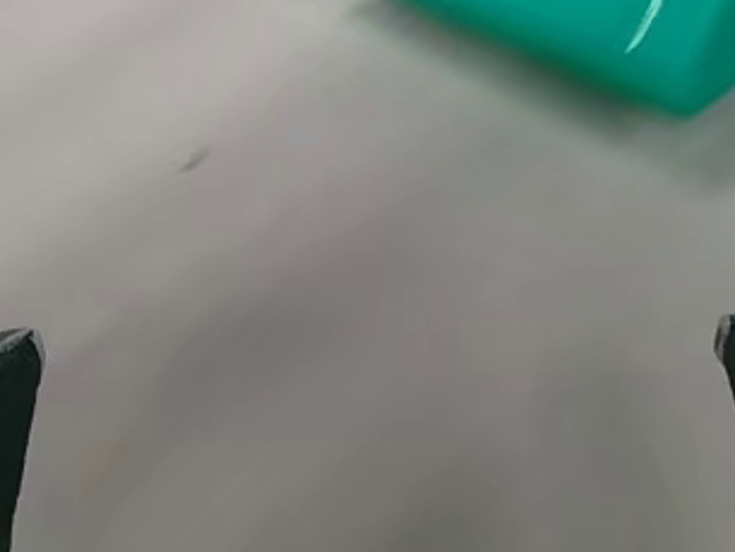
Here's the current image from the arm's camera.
Estimate the distance from the camera to the point at column 128, row 102.
23.1 centimetres
Of the point at column 450, row 78 and the point at column 568, row 54, which one is farther from the camera?
the point at column 450, row 78
From where this photo was taken, how far away is the point at column 183, row 94?
23.1 centimetres
What's the camera's distance to the point at column 363, row 193?
19.8 centimetres
Of the point at column 267, row 224 and the point at column 1, row 510, which lies nearer to the camera?
the point at column 1, row 510
How far is the point at column 128, row 102 away from the point at column 183, row 94?
1.4 centimetres
